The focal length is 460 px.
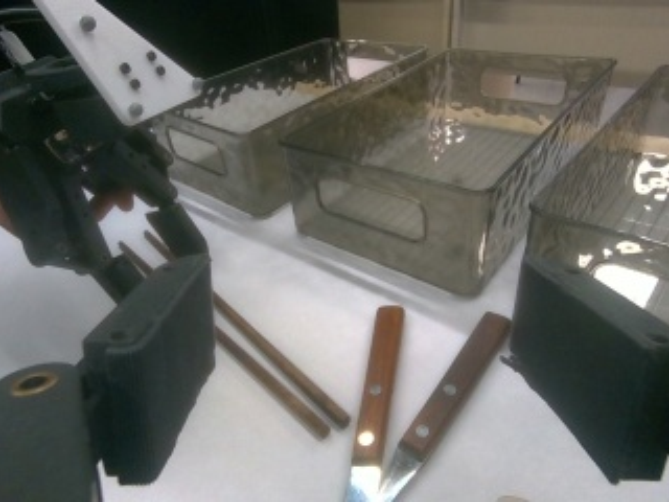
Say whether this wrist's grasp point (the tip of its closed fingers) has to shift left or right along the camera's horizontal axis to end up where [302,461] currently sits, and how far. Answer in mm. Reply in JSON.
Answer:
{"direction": "left", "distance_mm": 20}

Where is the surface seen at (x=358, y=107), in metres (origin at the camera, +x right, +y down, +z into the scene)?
(0.020, -0.118, 0.375)

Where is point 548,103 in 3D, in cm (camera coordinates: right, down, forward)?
(20.4, -14.1, 43.7)

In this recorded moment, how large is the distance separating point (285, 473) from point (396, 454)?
51 mm

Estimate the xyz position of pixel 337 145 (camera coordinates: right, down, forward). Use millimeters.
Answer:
(2, -86, 369)

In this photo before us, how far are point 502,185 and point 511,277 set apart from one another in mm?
75

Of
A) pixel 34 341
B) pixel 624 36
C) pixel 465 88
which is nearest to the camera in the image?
pixel 34 341

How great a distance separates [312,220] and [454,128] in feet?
0.77

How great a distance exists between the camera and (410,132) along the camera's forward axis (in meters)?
0.46

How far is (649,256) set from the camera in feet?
0.63

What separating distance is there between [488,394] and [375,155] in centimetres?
25.1

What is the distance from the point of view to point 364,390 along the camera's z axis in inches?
8.83

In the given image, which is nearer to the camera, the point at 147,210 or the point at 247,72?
the point at 147,210

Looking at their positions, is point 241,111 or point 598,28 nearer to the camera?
point 241,111

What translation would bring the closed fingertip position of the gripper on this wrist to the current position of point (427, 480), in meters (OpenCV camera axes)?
(0.034, 0.092, 0.083)

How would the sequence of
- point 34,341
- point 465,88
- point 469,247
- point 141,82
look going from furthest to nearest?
point 465,88, point 34,341, point 469,247, point 141,82

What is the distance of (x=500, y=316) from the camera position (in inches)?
9.97

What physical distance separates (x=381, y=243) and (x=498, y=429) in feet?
0.44

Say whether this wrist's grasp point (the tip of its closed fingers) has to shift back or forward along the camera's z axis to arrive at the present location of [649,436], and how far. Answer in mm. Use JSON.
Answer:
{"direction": "back", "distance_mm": 44}

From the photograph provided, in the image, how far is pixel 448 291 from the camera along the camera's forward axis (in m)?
0.29

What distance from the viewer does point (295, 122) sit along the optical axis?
0.37m

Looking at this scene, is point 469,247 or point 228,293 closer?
point 469,247

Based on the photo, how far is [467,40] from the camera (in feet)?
2.87

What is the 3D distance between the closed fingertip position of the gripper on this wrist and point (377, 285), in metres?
0.19

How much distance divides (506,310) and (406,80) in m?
0.25

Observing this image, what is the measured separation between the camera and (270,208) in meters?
0.38

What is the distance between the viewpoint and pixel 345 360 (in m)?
0.25
